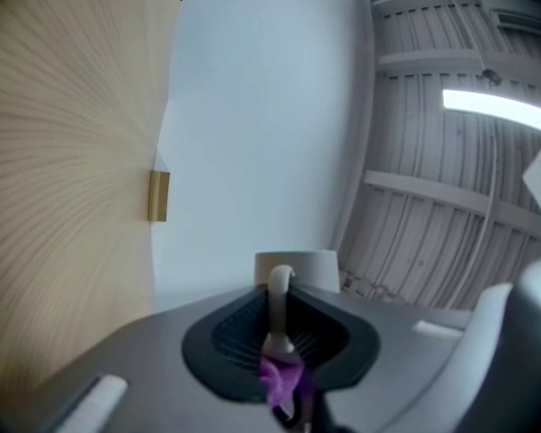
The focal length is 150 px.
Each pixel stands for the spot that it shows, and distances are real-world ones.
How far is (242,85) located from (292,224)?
3.454 ft

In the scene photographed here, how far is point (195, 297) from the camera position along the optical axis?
0.944 m

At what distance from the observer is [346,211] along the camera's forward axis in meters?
1.594

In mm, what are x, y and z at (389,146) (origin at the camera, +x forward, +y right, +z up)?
(1476, 1449, 835)

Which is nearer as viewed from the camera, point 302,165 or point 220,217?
point 220,217

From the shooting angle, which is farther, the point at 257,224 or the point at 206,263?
the point at 257,224

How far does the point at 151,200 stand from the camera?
1.793ft

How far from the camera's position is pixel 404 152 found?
1.341 metres

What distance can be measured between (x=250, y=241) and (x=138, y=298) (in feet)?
2.610

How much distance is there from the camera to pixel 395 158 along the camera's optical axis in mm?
1436

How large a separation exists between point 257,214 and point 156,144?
2.364 feet

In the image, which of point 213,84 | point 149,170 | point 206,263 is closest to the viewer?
point 149,170

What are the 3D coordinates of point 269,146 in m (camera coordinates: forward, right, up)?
(0.932, -0.002, 0.454)

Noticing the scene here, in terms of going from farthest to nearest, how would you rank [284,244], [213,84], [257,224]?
1. [284,244]
2. [257,224]
3. [213,84]

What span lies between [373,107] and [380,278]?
6.604 feet

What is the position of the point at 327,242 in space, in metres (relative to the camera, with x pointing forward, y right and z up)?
(1.695, 0.659, -0.307)

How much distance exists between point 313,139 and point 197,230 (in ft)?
3.549

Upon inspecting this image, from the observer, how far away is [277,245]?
124.2 cm

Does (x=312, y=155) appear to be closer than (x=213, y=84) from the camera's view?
No

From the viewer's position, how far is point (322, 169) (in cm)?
128.1

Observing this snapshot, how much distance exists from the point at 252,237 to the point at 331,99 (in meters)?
1.366

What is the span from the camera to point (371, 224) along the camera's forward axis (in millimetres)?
1683

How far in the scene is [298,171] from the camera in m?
1.132
